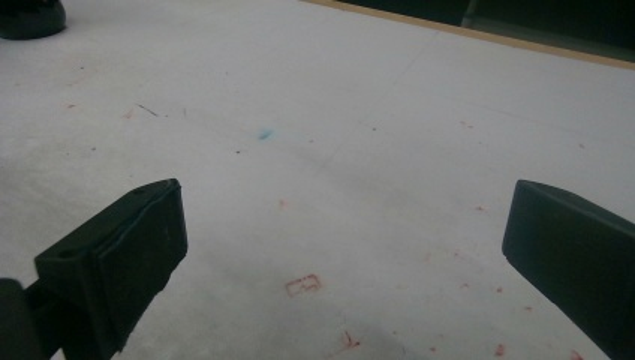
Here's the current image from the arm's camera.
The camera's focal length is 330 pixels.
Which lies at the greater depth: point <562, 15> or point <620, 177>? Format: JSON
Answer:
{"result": "point <562, 15>"}
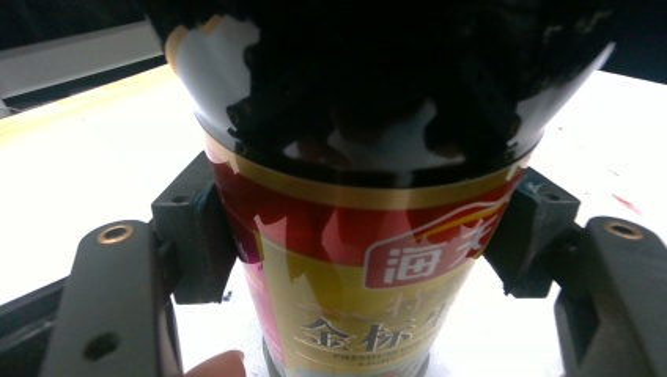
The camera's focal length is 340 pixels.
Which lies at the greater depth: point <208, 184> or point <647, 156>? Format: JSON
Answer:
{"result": "point <647, 156>"}
